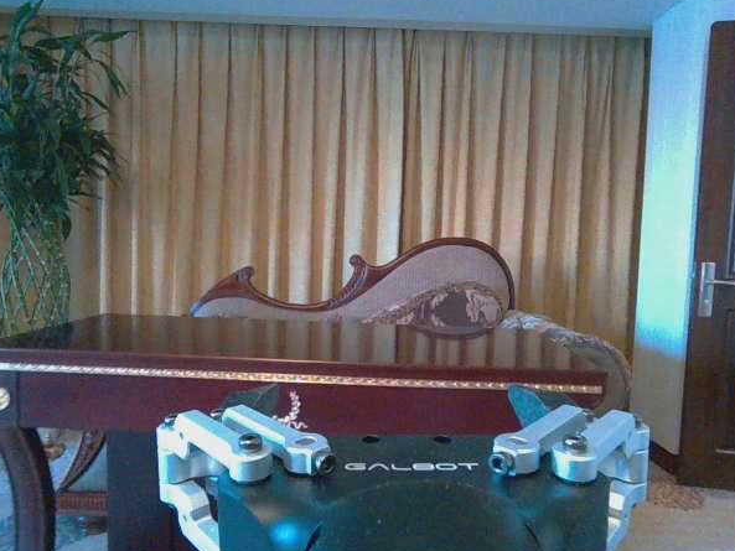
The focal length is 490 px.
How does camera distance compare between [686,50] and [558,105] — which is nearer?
[686,50]

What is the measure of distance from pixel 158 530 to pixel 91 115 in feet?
8.303

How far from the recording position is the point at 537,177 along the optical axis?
3014mm

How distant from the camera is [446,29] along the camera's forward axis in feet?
9.451

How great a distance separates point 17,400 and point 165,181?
2327 millimetres

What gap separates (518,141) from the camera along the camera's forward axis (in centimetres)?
299.8

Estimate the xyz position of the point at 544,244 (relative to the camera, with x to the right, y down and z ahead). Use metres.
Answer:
(1.109, -0.194, 3.021)

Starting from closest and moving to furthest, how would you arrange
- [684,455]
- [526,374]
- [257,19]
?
1. [526,374]
2. [684,455]
3. [257,19]

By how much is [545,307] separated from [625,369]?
4.791 feet

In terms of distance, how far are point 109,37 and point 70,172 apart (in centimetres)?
70.9

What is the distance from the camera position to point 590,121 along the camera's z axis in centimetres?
299.5

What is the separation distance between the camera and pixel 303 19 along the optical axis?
2817mm

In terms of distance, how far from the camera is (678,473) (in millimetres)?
2150

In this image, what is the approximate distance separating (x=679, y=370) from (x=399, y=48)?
7.623 ft

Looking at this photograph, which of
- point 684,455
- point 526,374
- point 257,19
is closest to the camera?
point 526,374

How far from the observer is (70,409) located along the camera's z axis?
3.005ft

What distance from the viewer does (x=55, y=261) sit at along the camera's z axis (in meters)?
2.428

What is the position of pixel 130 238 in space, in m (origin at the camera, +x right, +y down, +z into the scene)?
(-1.477, -0.233, 3.034)

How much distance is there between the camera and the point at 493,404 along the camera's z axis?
0.885 m

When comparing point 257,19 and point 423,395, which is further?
point 257,19

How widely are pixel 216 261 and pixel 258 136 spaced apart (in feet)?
2.683

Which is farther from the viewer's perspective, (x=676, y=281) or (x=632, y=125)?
(x=632, y=125)

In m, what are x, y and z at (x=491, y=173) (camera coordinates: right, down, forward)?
(0.774, -0.634, 3.023)
